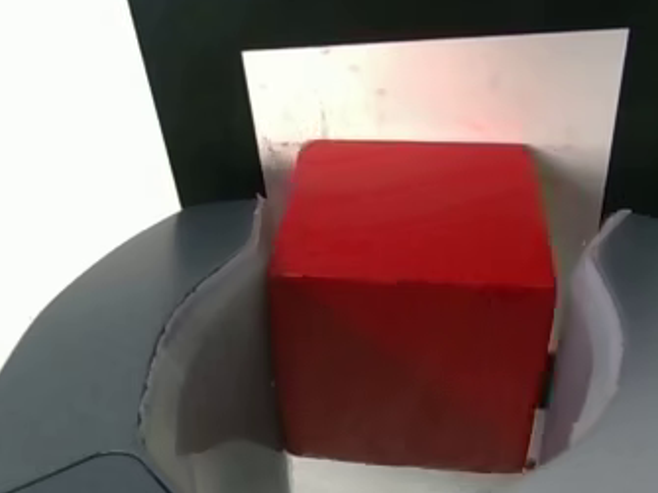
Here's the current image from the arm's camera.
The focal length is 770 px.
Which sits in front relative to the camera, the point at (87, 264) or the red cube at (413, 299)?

the red cube at (413, 299)

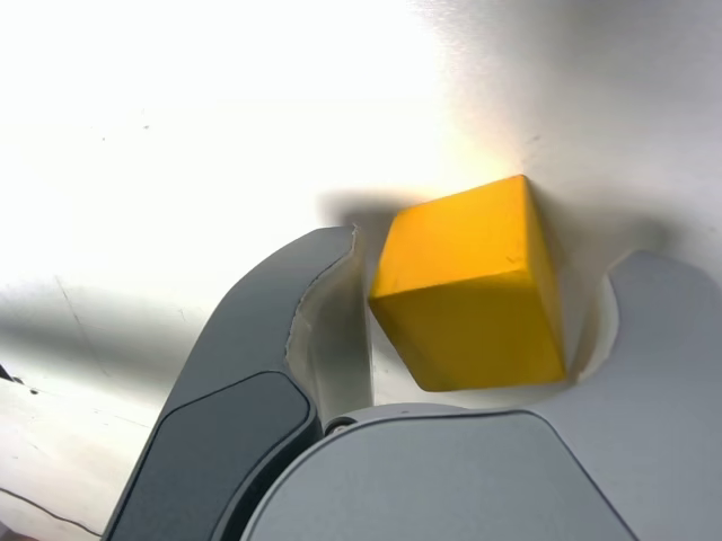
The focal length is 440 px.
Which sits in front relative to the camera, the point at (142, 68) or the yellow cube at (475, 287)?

the yellow cube at (475, 287)

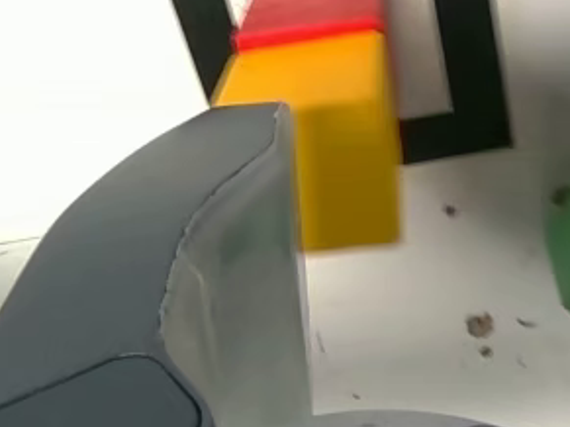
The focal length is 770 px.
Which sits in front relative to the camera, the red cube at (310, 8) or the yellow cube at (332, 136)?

the yellow cube

